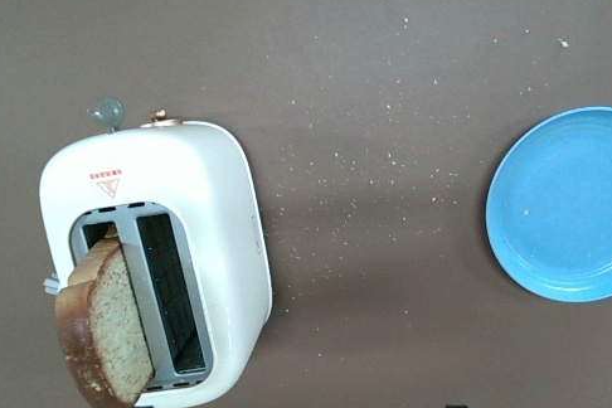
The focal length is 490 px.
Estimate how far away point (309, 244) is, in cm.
51.9
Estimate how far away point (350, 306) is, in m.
0.54
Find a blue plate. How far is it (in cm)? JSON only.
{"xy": [587, 204], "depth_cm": 49.8}
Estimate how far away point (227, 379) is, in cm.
37.9
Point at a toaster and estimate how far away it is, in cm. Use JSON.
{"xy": [168, 181], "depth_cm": 34.1}
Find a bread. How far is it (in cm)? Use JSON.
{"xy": [100, 333], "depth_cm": 30.8}
